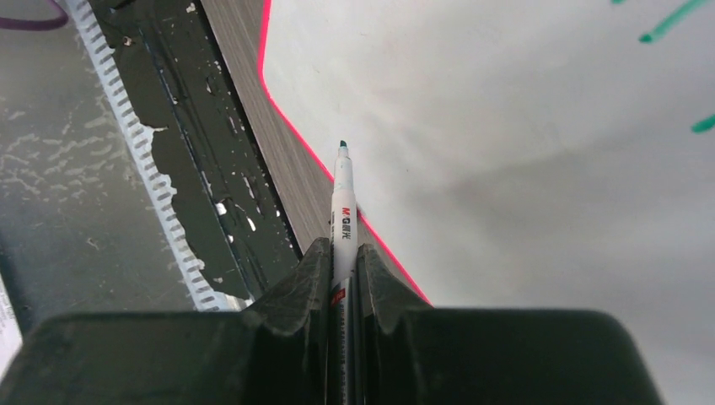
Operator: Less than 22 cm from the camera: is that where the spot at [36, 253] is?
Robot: no
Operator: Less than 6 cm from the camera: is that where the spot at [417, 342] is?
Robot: yes
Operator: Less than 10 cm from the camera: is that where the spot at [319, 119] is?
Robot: no
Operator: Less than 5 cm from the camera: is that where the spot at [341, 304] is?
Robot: no
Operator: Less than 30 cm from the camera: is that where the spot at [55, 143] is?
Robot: no
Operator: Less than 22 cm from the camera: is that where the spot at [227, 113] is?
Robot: no
